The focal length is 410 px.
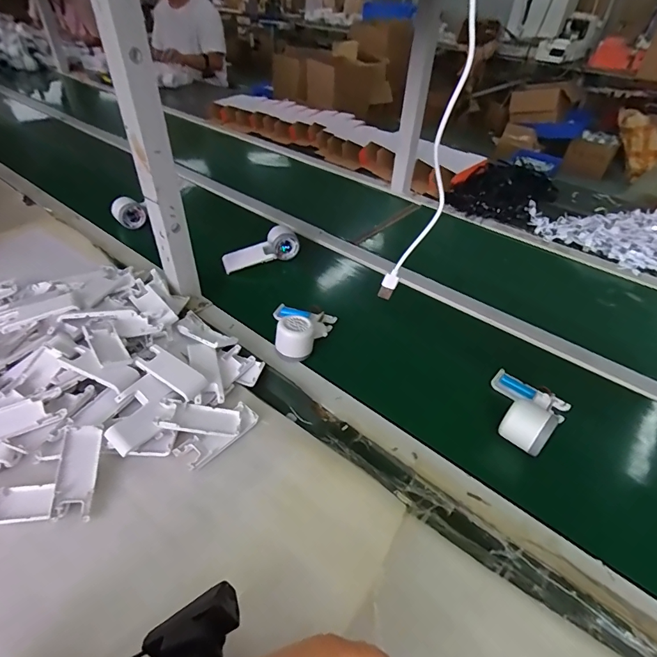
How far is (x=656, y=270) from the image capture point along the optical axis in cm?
87.4

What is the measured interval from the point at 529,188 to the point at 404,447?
97.5cm

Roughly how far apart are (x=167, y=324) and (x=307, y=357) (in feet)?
0.72

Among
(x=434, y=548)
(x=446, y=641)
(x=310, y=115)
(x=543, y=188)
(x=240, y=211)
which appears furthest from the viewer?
(x=310, y=115)

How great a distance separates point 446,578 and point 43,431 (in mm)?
482

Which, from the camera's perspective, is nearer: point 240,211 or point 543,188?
point 240,211

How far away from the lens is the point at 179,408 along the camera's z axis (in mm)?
514

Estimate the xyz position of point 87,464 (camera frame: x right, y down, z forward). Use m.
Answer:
(-0.267, 0.150, 0.452)

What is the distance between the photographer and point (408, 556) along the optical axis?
1.384 ft

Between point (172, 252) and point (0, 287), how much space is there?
305 mm

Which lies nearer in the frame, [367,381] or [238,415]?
[238,415]

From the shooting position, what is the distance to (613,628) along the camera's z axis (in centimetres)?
38.9

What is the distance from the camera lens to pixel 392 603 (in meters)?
0.40

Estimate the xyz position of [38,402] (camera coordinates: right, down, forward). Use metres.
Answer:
(-0.348, 0.089, 0.490)

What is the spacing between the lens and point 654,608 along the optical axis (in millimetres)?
405

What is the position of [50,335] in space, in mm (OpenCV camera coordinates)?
(-390, 10, 572)

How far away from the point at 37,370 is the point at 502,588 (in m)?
0.60

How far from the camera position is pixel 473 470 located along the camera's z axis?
536 mm

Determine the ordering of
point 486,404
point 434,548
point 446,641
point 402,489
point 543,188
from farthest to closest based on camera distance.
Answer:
1. point 543,188
2. point 486,404
3. point 402,489
4. point 434,548
5. point 446,641

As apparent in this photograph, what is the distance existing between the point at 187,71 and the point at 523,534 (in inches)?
97.46

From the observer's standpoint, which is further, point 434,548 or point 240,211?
point 240,211

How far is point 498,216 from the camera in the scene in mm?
1038

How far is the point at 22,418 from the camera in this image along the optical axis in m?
0.48
